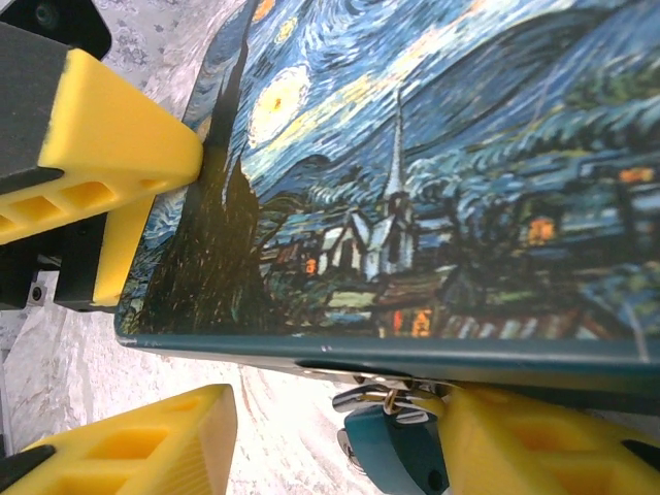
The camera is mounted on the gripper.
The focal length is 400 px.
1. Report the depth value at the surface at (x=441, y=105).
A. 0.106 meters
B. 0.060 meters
B. 0.060 meters
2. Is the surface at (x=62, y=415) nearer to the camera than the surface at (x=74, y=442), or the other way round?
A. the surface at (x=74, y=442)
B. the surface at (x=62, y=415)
A. the surface at (x=74, y=442)
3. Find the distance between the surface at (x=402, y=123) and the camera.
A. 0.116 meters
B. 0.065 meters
B. 0.065 meters
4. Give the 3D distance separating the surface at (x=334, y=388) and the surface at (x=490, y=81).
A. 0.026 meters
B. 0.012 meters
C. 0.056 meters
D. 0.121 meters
D. 0.121 meters
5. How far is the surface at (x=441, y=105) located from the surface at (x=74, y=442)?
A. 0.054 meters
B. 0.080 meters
B. 0.080 meters
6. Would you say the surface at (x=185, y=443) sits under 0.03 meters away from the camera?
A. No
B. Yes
A. No
